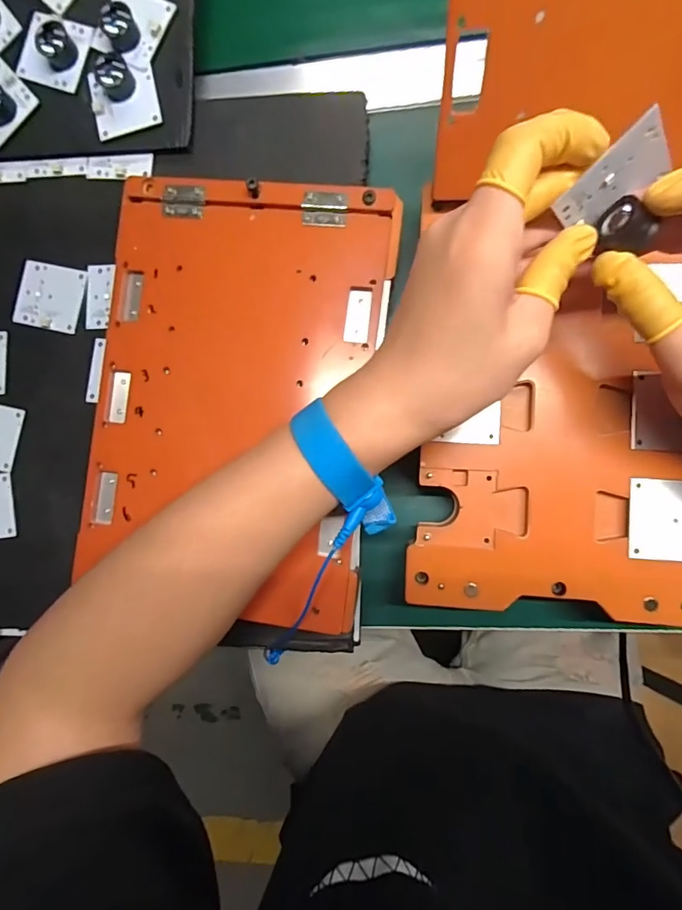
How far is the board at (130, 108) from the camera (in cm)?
30.1
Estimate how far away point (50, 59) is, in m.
0.295
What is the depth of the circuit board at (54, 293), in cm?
31.7
